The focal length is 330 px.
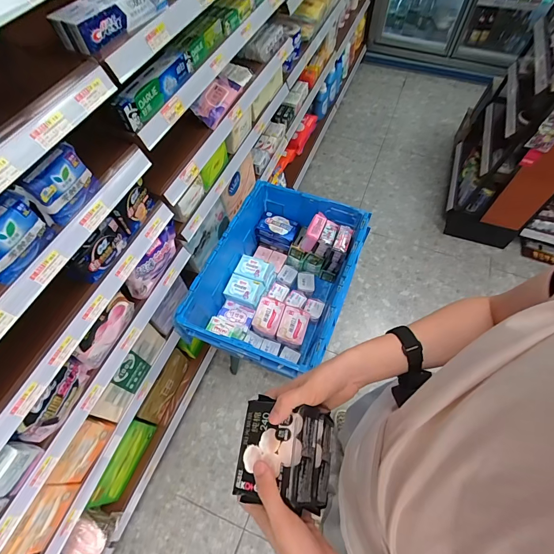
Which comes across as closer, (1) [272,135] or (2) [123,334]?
(2) [123,334]

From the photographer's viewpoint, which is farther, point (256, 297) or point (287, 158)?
point (287, 158)

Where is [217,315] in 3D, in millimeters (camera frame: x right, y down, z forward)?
(-201, 130, 1101)

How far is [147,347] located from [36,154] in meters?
0.68

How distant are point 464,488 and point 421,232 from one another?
1.81 m

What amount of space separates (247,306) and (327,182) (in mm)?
1273

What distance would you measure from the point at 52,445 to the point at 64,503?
22.7 cm

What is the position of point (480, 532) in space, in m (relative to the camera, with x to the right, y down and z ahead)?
(0.154, 0.194, 0.249)

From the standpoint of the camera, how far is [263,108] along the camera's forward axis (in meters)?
1.27

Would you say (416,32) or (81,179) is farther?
(416,32)

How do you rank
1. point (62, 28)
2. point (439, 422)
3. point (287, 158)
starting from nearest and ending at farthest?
point (439, 422)
point (62, 28)
point (287, 158)

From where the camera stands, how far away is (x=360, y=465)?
47.6 cm

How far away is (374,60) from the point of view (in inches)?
86.85

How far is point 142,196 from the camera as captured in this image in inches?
31.69

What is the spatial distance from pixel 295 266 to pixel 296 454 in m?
0.93

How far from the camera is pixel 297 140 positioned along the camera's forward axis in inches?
74.57

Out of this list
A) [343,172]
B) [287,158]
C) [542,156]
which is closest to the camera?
[542,156]

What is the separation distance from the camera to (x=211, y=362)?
157.9 cm

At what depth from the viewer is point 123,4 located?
1.958ft

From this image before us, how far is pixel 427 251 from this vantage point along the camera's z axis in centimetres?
183.0

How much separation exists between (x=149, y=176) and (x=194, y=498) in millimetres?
1259

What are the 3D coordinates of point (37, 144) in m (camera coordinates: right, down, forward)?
(-0.367, -0.203, 0.502)

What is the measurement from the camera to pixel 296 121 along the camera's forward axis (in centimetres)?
165.5
